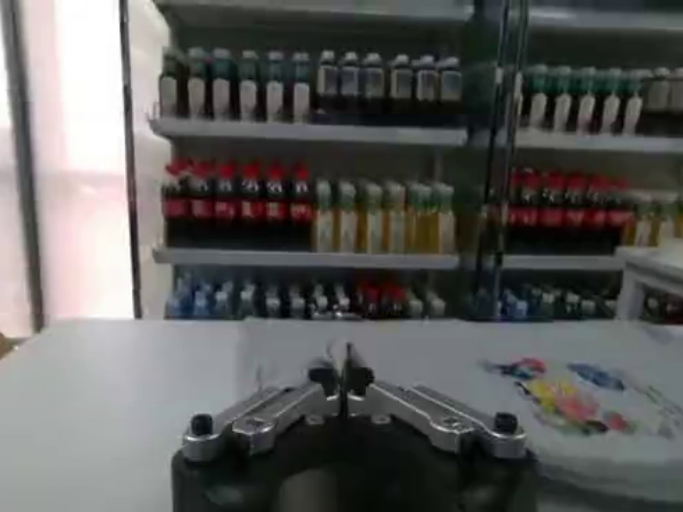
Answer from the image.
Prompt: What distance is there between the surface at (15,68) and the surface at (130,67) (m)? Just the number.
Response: 0.963

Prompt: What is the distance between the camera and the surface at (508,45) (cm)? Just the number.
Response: 117.9

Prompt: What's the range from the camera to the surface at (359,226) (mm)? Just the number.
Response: 1363

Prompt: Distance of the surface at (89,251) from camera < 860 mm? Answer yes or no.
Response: no

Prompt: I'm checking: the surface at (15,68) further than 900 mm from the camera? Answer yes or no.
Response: yes

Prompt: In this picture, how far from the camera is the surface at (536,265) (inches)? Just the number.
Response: 56.2

